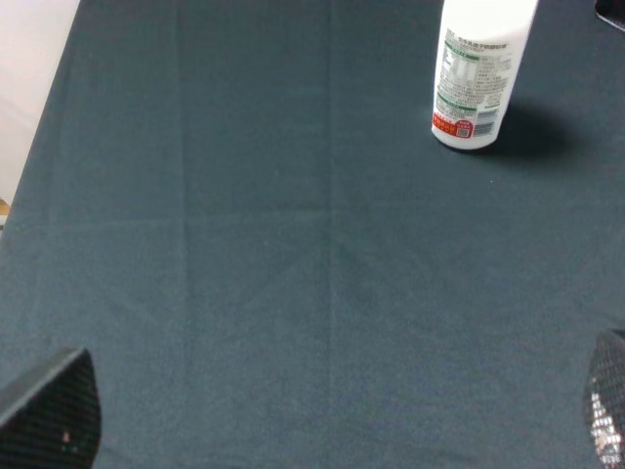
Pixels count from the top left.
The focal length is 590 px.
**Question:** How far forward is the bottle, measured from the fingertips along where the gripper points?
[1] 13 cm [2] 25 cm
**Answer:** 2

